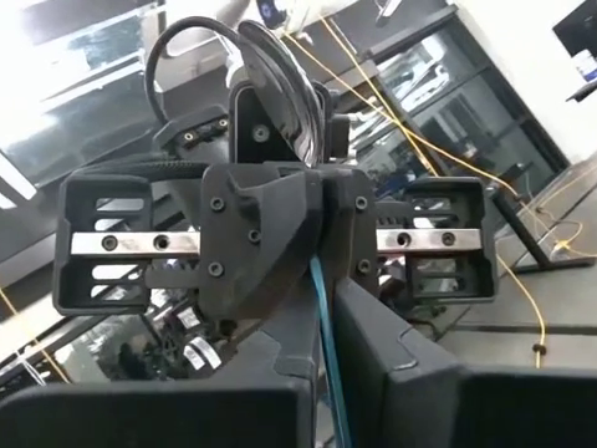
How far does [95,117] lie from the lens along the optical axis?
9.568 ft

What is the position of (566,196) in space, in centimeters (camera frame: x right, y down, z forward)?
(265.6, -27.8, 406.3)

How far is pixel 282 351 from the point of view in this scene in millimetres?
65

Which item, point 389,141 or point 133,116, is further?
point 389,141

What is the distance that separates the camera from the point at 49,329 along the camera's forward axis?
3157mm

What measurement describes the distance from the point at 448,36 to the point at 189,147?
5.023m

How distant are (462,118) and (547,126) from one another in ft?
3.205

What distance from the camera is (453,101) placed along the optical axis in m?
4.398

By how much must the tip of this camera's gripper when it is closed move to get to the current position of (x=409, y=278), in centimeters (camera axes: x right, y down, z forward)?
(4.5, 0.6, 7.7)

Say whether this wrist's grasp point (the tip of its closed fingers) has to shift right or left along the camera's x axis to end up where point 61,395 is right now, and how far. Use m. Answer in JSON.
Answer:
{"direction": "left", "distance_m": 0.027}

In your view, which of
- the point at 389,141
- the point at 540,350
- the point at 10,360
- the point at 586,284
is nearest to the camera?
the point at 540,350

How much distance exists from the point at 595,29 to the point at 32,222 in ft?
14.396

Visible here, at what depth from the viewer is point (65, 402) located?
0.111 feet

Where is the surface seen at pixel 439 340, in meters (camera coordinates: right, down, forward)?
(1.104, 0.912, 3.189)

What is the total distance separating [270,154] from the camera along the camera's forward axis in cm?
20.2

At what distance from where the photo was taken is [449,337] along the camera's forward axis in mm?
3131

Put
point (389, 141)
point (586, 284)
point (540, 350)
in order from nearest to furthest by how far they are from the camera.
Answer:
1. point (540, 350)
2. point (586, 284)
3. point (389, 141)

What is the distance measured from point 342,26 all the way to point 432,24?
1.058 metres

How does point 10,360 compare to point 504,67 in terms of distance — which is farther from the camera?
point 504,67

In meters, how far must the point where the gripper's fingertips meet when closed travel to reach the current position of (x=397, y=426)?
0.055

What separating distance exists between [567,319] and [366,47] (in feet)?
10.183

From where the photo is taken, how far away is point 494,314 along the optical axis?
3.017 meters

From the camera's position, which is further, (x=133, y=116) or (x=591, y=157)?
(x=591, y=157)

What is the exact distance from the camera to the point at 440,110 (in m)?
4.345

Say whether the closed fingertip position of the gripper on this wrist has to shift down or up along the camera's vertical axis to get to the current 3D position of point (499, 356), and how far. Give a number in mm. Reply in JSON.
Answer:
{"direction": "down", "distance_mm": 793}

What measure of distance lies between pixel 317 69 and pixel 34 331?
344.4cm

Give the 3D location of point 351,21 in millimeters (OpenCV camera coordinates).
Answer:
(546, -2105, 4192)
